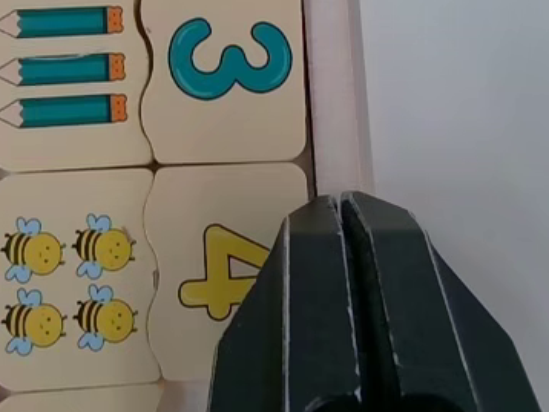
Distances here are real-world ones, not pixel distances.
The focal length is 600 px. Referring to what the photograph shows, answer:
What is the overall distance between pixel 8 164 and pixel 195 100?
33 millimetres

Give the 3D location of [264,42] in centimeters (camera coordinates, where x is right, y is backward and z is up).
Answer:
(-0.2, -10.2, 2.9)

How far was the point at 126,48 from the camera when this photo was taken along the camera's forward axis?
10.1cm

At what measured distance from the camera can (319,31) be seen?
0.344 feet

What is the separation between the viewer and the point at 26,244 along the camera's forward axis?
99 mm

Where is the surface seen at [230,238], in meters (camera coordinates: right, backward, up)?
(-0.007, -0.101, -0.005)

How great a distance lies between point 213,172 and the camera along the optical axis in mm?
101

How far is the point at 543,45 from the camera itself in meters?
0.108

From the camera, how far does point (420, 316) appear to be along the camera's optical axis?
68 millimetres

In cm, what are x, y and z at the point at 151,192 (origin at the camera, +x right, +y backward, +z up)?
(-2.1, -10.1, 0.2)

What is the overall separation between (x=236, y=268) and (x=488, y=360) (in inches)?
1.84

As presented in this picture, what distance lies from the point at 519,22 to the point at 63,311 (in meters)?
0.096

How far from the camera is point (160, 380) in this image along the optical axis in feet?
0.327

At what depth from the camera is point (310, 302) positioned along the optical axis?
6.9 cm

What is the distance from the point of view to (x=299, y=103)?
0.335 ft

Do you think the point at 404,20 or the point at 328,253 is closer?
the point at 328,253

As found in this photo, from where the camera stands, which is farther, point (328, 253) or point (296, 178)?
point (296, 178)

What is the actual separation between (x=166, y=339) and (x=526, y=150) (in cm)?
7.2

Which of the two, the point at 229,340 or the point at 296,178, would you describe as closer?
the point at 229,340

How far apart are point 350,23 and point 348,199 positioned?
32 millimetres

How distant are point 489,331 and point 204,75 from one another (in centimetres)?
6.2
